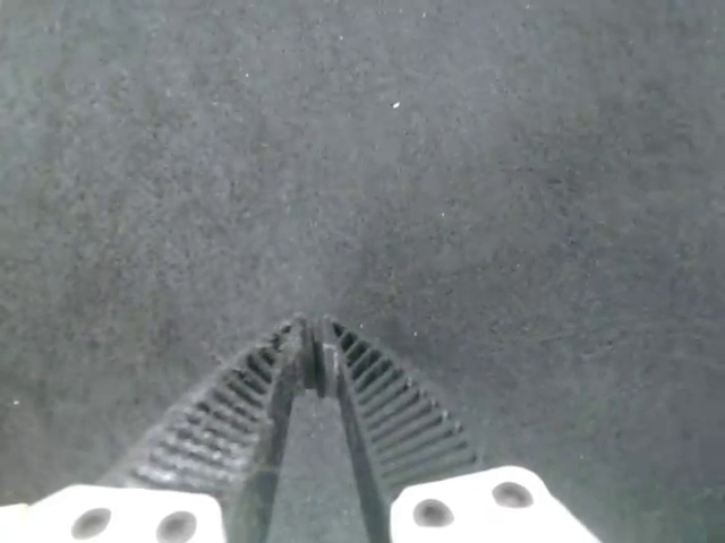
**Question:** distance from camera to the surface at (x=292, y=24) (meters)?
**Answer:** The surface at (x=292, y=24) sits about 0.136 meters away.

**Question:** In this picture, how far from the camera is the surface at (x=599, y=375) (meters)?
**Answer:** The camera is 0.133 meters from the surface at (x=599, y=375).

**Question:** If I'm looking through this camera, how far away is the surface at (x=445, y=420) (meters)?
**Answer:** It's 0.092 meters away.

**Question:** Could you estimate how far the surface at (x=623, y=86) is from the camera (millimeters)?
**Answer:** The camera is 129 millimeters from the surface at (x=623, y=86).

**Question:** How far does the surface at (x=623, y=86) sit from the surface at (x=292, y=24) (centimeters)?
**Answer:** About 8.6 centimeters apart.

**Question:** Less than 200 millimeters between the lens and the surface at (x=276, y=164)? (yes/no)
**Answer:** yes

